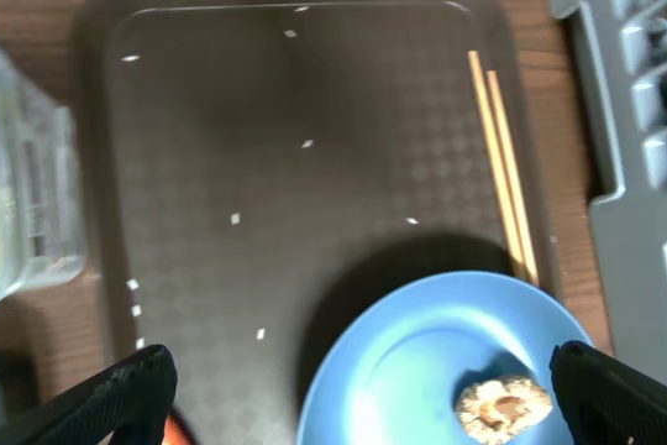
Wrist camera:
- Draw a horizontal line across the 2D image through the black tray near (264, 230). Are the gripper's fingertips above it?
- No.
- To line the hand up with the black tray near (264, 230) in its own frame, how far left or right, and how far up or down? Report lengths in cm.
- Aligning the claw with the black tray near (264, 230) in gripper coordinates takes 6.5 centimetres to the left and 4.8 centimetres down.
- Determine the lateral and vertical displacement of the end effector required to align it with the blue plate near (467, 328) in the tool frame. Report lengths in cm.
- To center the blue plate near (467, 328) on the tool axis, the gripper moves 7.2 centimetres to the right and 11.7 centimetres down.
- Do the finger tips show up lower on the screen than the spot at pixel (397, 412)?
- No.
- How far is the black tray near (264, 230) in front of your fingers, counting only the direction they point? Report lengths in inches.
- Depth-wise, along the approach, the black tray near (264, 230) lies in front of the fingers by 6.4 inches.
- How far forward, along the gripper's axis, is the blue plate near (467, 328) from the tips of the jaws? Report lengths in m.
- The forward offset of the blue plate near (467, 328) from the gripper's fingertips along the approach axis is 0.149 metres.
